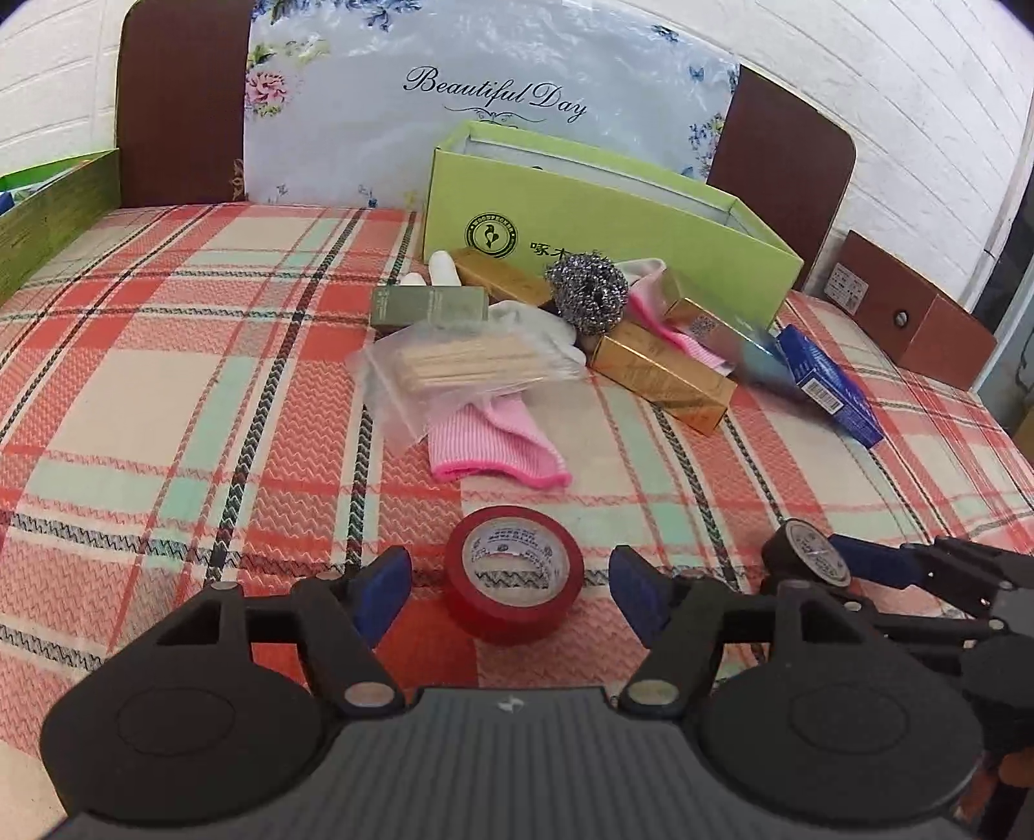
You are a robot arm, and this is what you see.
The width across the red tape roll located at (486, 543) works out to forty-seven millimetres.
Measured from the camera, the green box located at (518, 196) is two hundred eighty-nine millimetres away.
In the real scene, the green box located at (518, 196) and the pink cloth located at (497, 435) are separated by one hundred seventy-seven millimetres, point to point.
